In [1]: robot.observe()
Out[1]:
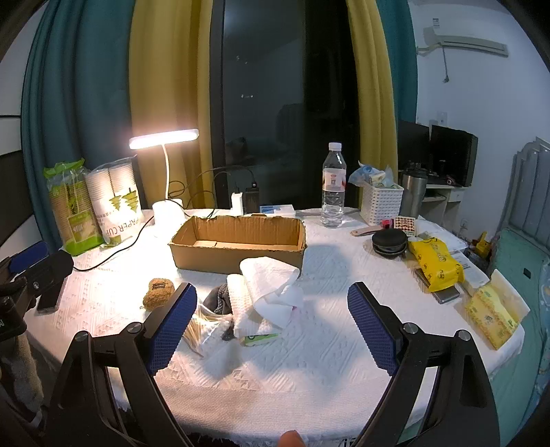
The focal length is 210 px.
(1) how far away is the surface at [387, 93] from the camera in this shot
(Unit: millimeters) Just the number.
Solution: 830
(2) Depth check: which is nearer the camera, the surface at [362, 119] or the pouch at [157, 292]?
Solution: pouch at [157, 292]
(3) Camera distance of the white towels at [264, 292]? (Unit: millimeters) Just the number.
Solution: 257
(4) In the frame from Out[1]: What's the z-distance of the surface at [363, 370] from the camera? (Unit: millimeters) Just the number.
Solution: 209
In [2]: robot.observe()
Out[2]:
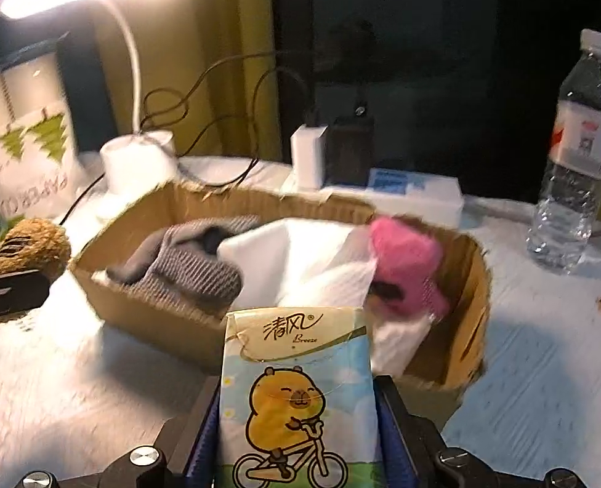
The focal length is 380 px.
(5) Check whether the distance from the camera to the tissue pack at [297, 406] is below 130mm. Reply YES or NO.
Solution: YES
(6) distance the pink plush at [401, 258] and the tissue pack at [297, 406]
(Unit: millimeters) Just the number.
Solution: 140
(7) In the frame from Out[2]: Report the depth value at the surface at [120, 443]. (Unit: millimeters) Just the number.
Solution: 187
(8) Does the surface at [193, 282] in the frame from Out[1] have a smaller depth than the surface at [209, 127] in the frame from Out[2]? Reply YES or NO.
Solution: YES
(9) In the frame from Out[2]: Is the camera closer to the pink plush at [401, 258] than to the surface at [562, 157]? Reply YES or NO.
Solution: YES
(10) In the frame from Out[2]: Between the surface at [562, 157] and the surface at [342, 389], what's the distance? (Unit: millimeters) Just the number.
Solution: 283
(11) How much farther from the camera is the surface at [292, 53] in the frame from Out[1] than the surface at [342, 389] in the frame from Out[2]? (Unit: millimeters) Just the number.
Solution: 732
